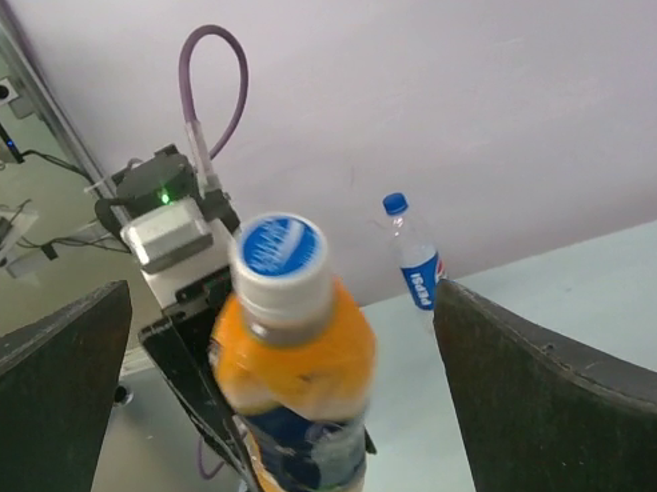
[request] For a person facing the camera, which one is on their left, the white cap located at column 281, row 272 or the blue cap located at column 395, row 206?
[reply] the blue cap
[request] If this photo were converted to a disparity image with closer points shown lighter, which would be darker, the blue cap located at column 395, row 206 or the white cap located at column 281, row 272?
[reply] the blue cap
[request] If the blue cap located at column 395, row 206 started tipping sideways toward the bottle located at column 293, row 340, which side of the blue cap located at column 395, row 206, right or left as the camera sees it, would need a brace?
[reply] left
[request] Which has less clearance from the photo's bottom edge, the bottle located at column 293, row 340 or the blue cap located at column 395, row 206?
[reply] the bottle
